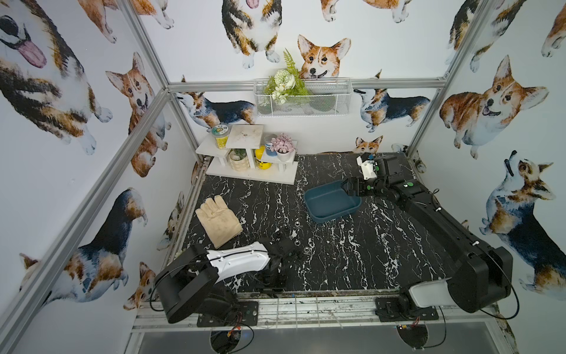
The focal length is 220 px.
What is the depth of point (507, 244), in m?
0.71
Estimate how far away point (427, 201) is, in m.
0.54
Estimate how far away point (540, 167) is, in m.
0.61
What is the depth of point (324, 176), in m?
1.15
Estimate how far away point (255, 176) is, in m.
1.14
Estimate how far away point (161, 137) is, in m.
0.90
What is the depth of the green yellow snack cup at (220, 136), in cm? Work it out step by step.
Real size: about 11.8 cm
Edges: (220, 124), (220, 149)
Size in the image = 149 - 124 = 25 px
Depth = focal length * real size / size in the image = 220 * 11.8 / 25 = 103.8 cm
